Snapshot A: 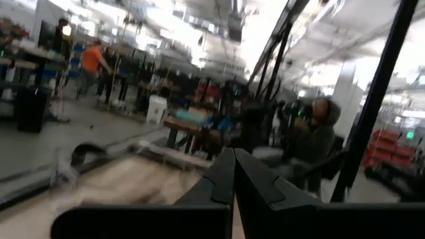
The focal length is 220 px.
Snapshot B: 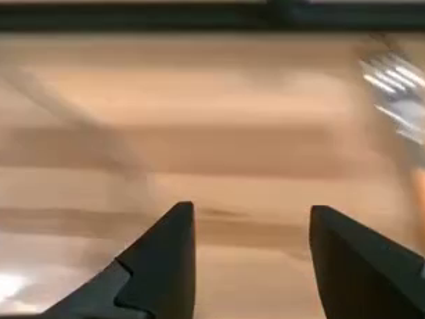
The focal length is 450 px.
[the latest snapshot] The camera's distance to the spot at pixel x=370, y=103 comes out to 0.28 metres.
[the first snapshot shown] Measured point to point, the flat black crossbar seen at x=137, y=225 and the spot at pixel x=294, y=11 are 2.85 metres apart.
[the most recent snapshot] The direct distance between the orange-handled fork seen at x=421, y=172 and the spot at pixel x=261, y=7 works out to 0.15 metres.
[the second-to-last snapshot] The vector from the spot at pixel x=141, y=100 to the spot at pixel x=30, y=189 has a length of 5.54 metres.
